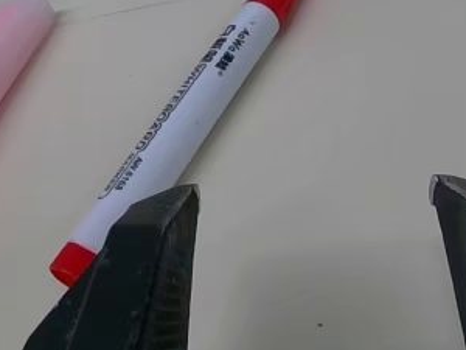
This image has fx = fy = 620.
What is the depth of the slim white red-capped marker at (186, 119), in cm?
18.2
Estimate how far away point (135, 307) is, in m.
0.066
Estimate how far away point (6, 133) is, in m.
0.217
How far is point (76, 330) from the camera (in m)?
0.065
